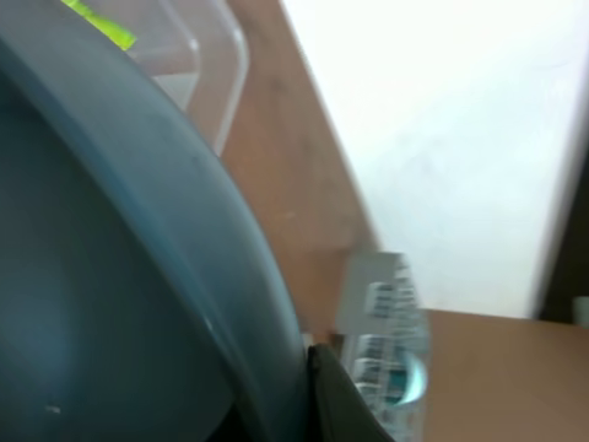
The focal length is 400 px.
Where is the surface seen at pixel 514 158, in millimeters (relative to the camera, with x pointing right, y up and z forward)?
(349, 98, 624)

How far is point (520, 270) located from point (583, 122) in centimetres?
44.8

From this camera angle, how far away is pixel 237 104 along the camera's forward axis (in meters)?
0.43

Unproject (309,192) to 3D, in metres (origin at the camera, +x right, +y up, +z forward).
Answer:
(0.024, 0.044, 0.608)

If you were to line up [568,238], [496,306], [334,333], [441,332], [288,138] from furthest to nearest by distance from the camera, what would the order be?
[441,332] → [496,306] → [568,238] → [334,333] → [288,138]

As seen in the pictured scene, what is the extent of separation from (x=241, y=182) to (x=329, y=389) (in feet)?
1.26

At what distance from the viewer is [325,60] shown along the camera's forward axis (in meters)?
0.55

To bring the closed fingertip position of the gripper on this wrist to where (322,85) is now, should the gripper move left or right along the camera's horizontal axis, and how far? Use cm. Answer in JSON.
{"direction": "right", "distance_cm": 4.1}

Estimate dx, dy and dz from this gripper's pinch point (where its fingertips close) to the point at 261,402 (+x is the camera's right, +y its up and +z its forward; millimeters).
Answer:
(-5, 7, -36)

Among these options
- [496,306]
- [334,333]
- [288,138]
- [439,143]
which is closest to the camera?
[288,138]

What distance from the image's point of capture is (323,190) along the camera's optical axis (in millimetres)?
659

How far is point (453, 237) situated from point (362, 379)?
384 millimetres

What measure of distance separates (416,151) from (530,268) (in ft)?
1.47

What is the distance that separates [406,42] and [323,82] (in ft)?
0.44

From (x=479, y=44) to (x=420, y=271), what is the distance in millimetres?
637

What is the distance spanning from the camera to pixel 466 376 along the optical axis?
1094 mm

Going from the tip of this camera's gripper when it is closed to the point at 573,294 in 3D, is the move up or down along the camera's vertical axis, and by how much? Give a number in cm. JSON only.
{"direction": "down", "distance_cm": 14.1}

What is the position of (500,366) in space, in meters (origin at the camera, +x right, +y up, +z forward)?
(0.562, -0.398, 1.074)

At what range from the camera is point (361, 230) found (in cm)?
84.8

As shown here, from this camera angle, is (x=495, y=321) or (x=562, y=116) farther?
(x=495, y=321)

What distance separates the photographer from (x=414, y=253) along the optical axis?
0.94 metres

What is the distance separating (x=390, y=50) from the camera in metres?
0.52

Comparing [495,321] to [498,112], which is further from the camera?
[495,321]

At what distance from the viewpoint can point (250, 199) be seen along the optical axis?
45.9 cm

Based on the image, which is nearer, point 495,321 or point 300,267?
point 300,267

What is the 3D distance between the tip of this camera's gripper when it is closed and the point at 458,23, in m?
0.50

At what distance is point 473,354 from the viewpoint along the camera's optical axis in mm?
1113
